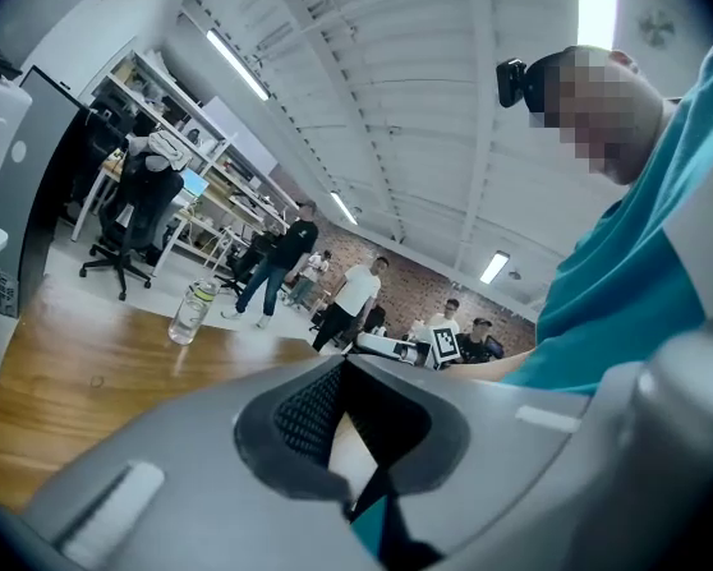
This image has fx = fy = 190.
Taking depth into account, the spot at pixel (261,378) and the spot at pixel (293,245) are 2731 millimetres apart.
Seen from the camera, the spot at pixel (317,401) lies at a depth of 84 millimetres.
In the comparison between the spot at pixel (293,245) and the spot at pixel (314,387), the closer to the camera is the spot at pixel (314,387).
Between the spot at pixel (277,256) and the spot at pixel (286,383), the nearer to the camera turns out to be the spot at pixel (286,383).
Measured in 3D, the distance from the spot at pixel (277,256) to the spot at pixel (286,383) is 2769 millimetres.
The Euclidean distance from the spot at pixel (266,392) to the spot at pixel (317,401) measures 28 millimetres.
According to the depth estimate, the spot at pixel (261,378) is 76 millimetres from the camera.
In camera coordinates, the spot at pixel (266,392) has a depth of 66 millimetres.
